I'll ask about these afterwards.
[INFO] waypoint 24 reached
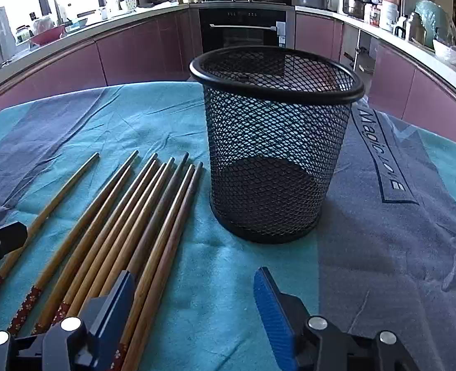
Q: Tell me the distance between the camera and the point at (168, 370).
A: 9.6 centimetres, roughly.
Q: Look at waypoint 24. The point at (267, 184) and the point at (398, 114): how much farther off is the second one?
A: The point at (398, 114) sits 68.0 centimetres further back.
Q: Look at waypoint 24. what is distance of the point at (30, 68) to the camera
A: The depth is 57.2 centimetres.
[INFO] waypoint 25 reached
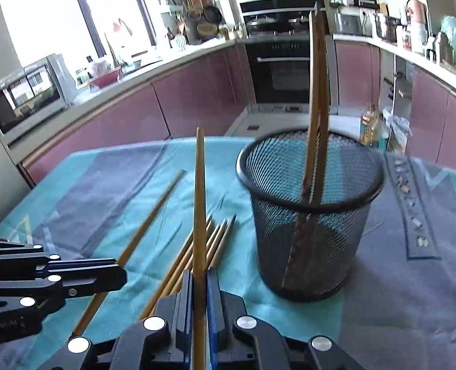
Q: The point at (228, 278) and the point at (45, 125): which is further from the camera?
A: It's the point at (45, 125).
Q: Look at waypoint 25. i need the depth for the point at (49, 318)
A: It's roughly 16.4 centimetres from the lens.
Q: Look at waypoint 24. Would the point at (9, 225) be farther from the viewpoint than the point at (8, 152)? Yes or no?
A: No
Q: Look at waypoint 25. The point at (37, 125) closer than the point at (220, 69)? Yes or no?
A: Yes
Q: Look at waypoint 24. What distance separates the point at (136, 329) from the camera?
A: 10.8 centimetres.
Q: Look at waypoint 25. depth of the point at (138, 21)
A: Maybe 179.3 centimetres.
